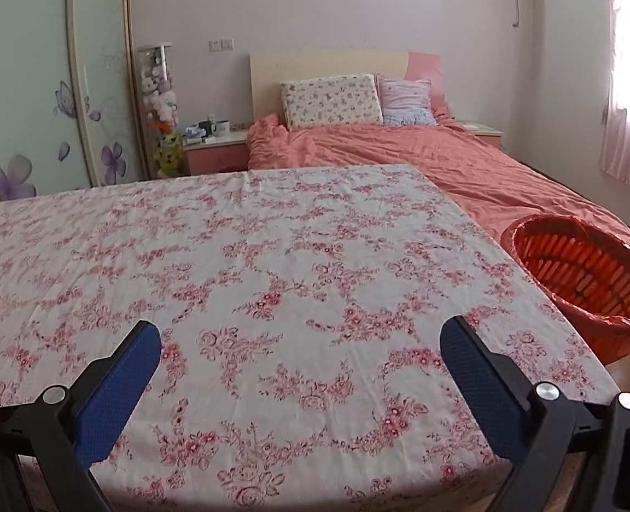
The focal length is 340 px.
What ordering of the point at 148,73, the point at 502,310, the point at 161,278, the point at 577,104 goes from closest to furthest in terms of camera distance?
the point at 502,310, the point at 161,278, the point at 148,73, the point at 577,104

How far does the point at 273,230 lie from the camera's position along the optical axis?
1.440 feet

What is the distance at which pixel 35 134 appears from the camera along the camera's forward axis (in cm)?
99.6

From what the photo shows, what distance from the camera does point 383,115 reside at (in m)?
2.195

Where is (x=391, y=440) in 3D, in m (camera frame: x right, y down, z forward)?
(0.051, 0.123, 0.197)

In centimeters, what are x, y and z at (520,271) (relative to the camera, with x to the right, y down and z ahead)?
(24.3, 2.3, 34.7)

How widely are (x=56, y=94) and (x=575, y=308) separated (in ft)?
6.212

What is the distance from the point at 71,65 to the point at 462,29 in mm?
2886

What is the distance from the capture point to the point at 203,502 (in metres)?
0.156

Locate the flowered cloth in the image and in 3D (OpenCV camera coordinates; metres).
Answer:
[220,274], at (-0.103, 0.021, 0.358)

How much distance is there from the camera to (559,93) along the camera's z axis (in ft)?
7.174

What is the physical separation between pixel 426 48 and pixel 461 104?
0.600 m

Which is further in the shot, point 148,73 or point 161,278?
point 148,73

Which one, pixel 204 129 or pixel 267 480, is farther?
pixel 204 129

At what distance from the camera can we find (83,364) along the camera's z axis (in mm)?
235

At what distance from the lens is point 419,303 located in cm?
31.3

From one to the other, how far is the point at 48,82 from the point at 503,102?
348.1cm

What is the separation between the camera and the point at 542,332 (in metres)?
0.263
